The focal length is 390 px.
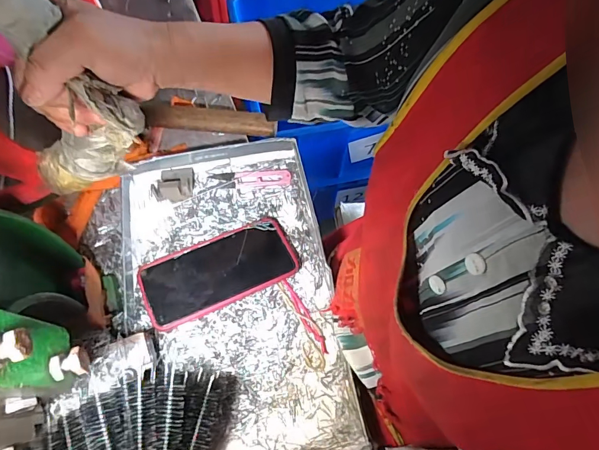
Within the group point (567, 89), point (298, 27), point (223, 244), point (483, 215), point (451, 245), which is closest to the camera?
point (567, 89)

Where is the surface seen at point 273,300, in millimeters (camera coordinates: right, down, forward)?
(-28, 82, 427)

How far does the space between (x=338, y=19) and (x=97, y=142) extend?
23.6 cm

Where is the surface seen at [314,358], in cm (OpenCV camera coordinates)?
(1.5, 13.8, 40.5)

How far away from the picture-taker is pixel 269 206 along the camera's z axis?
0.478m

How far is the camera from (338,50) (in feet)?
1.162

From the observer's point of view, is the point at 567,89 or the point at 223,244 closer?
the point at 567,89

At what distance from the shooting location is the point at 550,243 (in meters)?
0.178

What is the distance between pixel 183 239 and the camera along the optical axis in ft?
1.483

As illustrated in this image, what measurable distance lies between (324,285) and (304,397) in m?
0.117

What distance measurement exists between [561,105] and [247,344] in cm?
33.7

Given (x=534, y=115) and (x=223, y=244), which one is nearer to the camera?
(x=534, y=115)

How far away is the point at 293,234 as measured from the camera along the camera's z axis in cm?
46.5

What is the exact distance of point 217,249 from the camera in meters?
0.431

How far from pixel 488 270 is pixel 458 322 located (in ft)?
0.149

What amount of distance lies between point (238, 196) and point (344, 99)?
0.180 meters

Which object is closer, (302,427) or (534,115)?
(534,115)

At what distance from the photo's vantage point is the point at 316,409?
0.387m

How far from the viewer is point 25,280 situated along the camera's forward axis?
35.5cm

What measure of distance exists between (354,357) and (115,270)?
0.282m

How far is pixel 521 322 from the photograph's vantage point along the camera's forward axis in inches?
7.34

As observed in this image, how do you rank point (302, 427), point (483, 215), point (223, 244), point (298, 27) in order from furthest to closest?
point (223, 244), point (302, 427), point (298, 27), point (483, 215)

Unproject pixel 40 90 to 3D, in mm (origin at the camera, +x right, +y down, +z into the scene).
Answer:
(-156, -81, 236)
